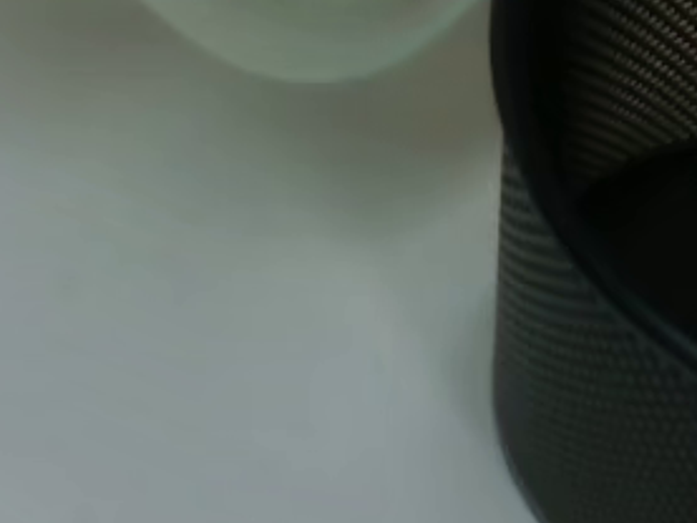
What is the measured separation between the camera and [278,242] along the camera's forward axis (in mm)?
252

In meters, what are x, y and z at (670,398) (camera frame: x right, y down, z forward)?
(0.030, 0.013, 0.143)

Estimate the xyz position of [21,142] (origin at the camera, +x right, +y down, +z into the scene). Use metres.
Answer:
(-0.056, -0.021, 0.264)

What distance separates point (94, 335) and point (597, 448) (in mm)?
102

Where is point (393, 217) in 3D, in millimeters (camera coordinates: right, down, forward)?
(8, -7, 252)

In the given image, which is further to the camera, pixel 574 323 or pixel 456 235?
pixel 456 235

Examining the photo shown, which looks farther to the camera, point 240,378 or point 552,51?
point 240,378

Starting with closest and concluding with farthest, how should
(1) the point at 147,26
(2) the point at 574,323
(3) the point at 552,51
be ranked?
(2) the point at 574,323
(3) the point at 552,51
(1) the point at 147,26

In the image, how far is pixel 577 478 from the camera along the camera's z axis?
0.631 feet

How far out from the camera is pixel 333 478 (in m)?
0.235

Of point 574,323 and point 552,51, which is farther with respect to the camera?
point 552,51

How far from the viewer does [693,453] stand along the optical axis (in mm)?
152

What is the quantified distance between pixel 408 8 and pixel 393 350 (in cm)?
5.7

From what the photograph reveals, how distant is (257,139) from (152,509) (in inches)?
2.59

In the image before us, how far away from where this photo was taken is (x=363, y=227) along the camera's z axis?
252 mm

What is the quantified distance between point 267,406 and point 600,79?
0.247ft

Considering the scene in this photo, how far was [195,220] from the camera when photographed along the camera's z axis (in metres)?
0.255

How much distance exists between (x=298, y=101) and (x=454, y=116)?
0.027 m

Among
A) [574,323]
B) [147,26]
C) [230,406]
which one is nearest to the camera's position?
[574,323]

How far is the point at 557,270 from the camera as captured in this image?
145 mm

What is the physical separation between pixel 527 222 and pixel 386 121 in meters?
0.112

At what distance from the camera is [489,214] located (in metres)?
0.251

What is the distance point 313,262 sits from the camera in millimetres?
250
